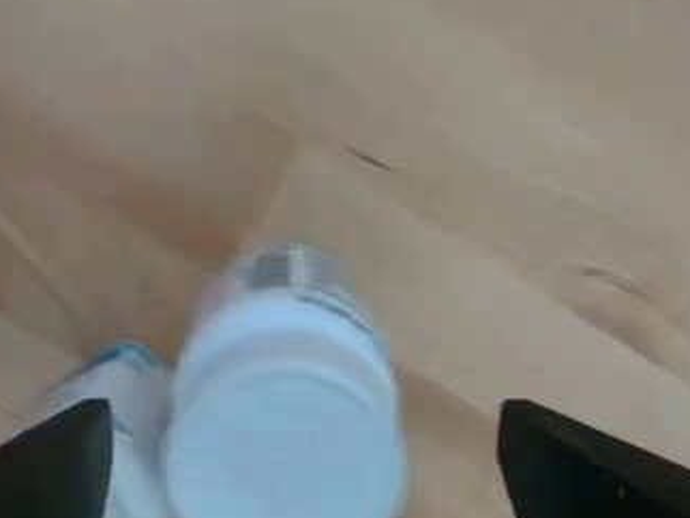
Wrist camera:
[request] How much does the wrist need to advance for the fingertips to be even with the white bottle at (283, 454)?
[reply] about 12mm
